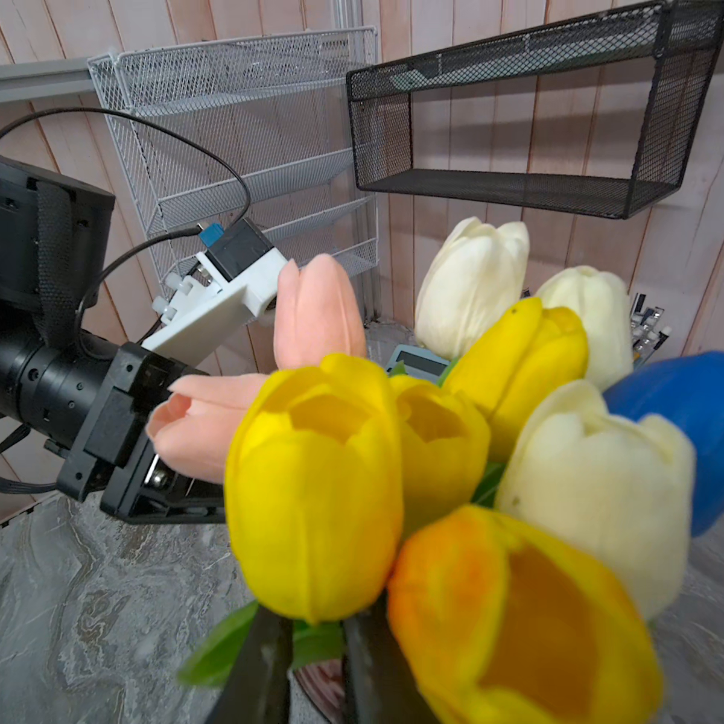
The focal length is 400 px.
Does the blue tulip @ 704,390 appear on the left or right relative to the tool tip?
Right.
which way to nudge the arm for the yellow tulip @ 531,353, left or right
Right.
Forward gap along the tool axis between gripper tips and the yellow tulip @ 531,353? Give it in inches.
1.0 in.
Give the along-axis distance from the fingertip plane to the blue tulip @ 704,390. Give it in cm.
1.4 cm.
